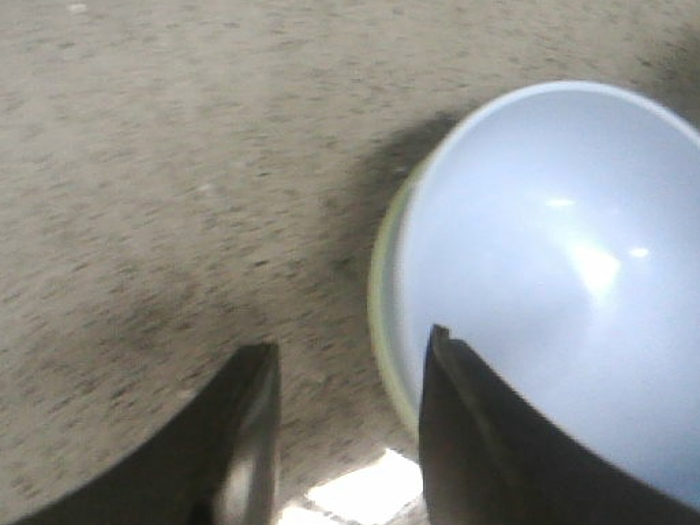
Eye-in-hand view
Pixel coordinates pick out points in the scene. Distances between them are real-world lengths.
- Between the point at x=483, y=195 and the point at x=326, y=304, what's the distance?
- roughly 7.0cm
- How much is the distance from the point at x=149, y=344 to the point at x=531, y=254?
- roughly 14.7cm
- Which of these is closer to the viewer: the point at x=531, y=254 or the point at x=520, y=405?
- the point at x=520, y=405
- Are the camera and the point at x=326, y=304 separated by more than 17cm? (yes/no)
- yes
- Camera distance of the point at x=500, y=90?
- roughly 27.7cm
